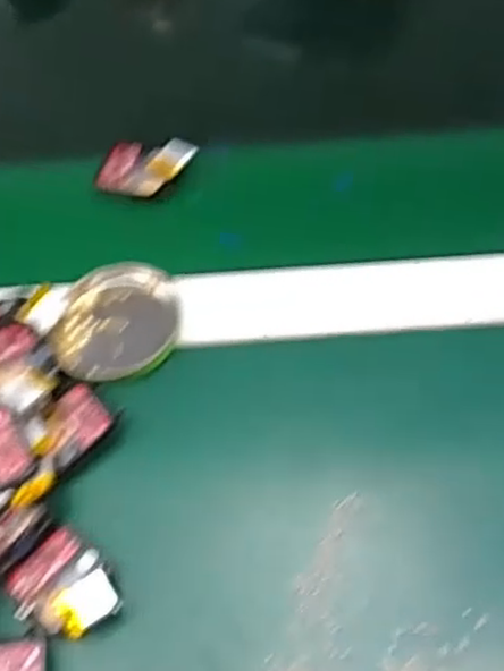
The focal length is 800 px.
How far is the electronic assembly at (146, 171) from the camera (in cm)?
47.0
